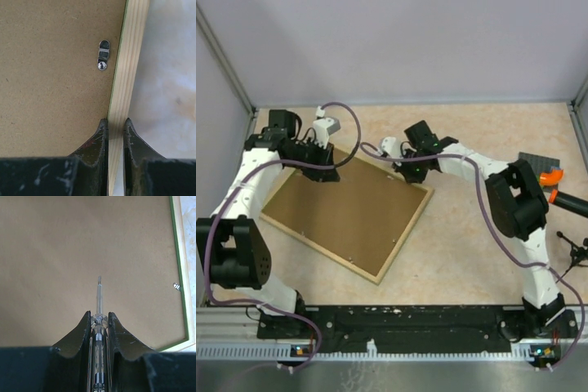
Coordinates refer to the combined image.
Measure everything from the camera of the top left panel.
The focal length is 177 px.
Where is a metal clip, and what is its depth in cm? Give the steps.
Position in the image: (104, 54)
Opposite edges: (101, 70), (105, 40)
Apparent size = sqrt((105 - 101)**2 + (70 - 40)**2) = 30 px
True size ~ 2.3 cm
Depth = focal length * true size / apparent size = 177 * 2.3 / 30 = 13.6 cm
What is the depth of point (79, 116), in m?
0.15
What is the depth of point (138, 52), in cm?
13.5
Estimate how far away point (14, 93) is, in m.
0.14
